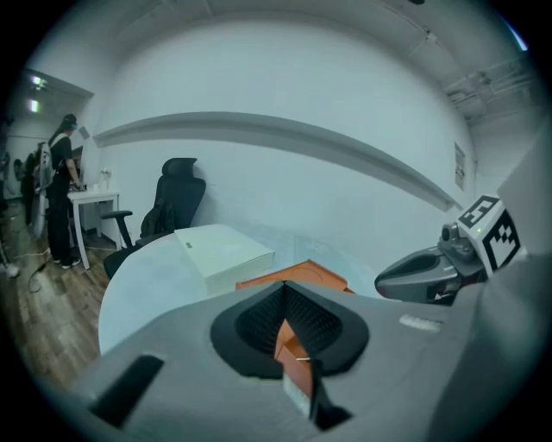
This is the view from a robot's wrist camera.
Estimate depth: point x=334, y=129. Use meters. Estimated at 0.707m.
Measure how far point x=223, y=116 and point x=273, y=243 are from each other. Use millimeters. They're about 924mm apart.
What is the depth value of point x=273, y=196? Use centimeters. About 93.2cm.
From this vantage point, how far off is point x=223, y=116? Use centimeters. 73.0cm.
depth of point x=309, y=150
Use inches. Around 34.6in.
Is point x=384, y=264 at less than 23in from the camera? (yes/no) no
